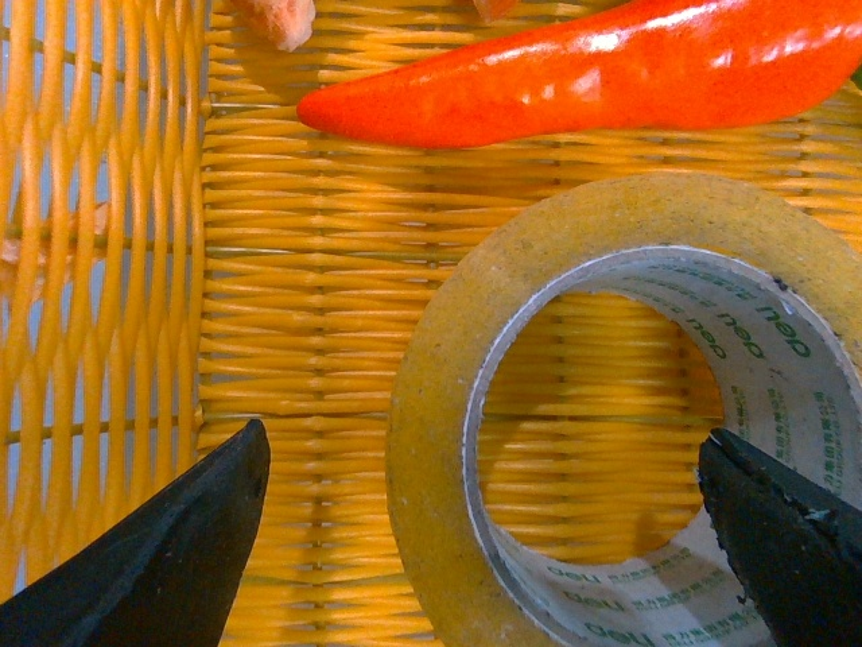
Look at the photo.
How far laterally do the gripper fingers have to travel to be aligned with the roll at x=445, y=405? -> 0.6cm left to line up with the roll at x=445, y=405.
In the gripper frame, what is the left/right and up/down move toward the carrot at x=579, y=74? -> To center the carrot at x=579, y=74 on the tool axis, the gripper moves 2.7cm right and 5.8cm up.
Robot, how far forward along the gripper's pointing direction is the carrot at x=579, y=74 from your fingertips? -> 6.6cm along the approach axis.
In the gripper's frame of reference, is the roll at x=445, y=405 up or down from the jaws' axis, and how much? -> Nudge it 0.8cm up.
